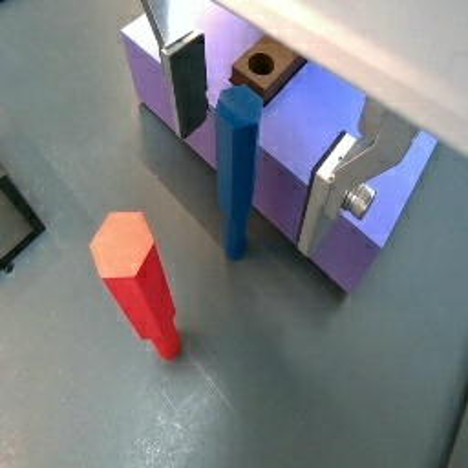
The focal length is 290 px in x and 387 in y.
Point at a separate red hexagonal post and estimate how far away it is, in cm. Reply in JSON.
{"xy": [125, 251], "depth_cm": 9.8}
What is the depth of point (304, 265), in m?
0.208
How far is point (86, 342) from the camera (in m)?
0.185
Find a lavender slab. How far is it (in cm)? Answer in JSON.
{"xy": [300, 125], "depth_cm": 18.8}
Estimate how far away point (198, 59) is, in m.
0.155
